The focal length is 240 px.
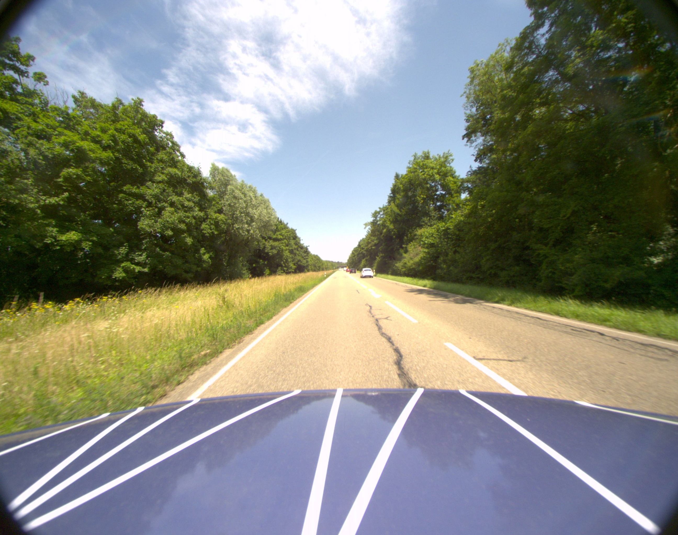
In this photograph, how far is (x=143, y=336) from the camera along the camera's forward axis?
17.1 ft

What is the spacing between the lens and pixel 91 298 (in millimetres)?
18614

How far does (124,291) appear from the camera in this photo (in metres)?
22.0

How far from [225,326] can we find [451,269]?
1779 cm

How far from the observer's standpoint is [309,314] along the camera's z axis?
348 inches

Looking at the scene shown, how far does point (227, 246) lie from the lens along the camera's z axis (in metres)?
31.9

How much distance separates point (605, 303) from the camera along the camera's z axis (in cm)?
862

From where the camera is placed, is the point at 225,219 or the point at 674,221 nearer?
the point at 674,221

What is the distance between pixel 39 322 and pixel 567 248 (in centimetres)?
2016

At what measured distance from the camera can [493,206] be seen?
12.9 meters

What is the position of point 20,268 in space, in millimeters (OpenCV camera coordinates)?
(-21793, -132, 16194)

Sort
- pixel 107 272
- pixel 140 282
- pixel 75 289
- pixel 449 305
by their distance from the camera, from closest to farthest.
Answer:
pixel 449 305 → pixel 107 272 → pixel 75 289 → pixel 140 282

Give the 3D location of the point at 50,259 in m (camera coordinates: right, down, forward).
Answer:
(-17.62, -0.63, 14.48)

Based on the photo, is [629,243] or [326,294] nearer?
[629,243]

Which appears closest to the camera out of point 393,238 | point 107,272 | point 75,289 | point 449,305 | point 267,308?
point 267,308

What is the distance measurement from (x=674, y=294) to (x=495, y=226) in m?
8.07

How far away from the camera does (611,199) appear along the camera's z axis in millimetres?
8909

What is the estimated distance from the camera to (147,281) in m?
26.3

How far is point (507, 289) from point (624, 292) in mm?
5950

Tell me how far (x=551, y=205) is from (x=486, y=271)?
593 cm

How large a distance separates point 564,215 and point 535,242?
2516 millimetres

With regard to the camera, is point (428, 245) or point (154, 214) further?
point (428, 245)

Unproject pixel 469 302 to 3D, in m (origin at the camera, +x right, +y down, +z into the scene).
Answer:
(5.62, 1.38, 10.31)
